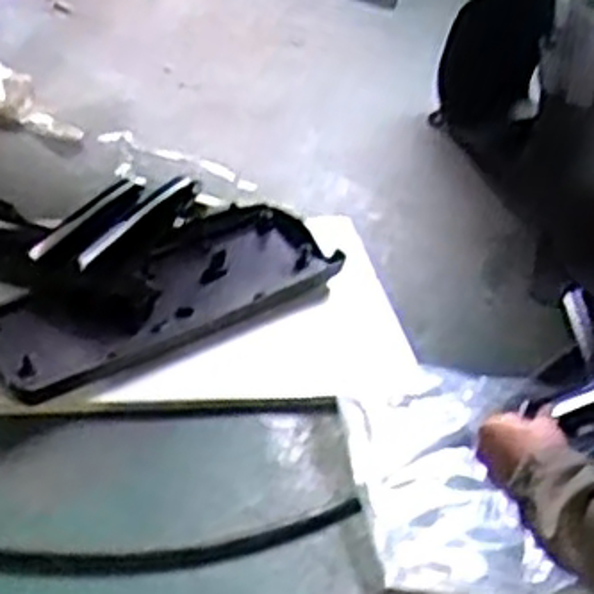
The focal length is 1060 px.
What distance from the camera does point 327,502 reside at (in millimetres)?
1150

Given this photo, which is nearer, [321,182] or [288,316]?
[288,316]

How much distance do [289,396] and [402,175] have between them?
1.760 ft

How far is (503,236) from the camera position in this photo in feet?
5.06

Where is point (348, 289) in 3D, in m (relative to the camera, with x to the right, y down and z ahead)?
(0.065, -0.009, 1.402)

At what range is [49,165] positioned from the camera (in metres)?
1.56

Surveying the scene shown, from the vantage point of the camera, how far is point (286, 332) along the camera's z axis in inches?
51.96

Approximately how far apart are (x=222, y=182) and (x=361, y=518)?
1.832ft

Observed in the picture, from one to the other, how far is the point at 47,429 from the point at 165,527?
0.556ft

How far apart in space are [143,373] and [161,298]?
12.5cm

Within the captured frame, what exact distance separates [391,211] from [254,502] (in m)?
0.65

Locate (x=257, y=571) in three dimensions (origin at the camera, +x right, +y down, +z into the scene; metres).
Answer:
(-0.040, 0.278, 1.074)

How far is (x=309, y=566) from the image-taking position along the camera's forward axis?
3.578ft

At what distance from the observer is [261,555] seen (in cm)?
108.6

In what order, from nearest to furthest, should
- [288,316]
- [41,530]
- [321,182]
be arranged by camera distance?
[41,530] < [288,316] < [321,182]

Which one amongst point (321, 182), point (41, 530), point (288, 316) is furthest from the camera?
point (321, 182)

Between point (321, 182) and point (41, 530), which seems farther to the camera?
point (321, 182)

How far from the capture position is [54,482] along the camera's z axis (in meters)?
1.07

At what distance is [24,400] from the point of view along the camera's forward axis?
1.14 m

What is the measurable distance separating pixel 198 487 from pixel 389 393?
27.4 centimetres

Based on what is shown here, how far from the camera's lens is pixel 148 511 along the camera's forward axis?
3.557 feet

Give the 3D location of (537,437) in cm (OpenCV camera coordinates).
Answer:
(19.6, 11.7, 91.3)
